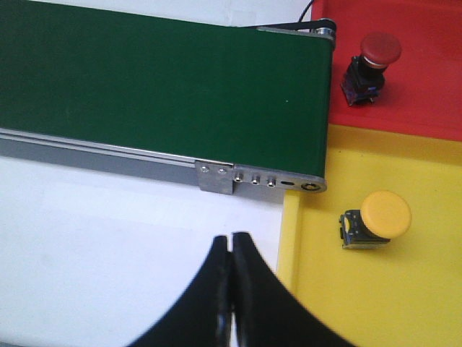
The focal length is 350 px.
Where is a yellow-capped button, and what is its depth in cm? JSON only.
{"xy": [385, 212], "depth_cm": 27.5}
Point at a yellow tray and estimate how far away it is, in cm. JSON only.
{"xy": [393, 296], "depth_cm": 32.4}
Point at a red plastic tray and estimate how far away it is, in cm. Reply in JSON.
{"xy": [419, 101], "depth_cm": 40.7}
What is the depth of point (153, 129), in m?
0.314
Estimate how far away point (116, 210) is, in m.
0.357
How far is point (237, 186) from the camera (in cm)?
36.9
